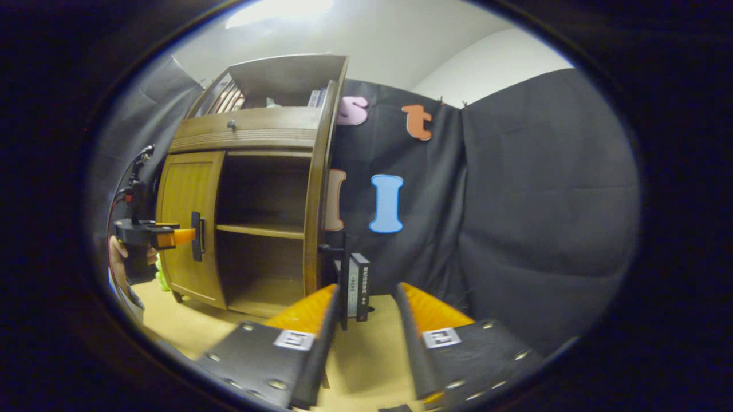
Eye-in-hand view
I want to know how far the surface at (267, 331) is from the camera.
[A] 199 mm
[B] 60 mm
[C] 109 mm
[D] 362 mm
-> B
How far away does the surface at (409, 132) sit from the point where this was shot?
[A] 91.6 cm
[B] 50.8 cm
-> A
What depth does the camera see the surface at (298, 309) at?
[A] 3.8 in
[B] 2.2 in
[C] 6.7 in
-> A
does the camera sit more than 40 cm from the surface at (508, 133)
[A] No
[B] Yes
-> B
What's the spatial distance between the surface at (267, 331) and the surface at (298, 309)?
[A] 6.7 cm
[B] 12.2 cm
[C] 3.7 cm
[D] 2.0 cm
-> C
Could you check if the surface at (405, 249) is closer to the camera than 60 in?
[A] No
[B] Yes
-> B
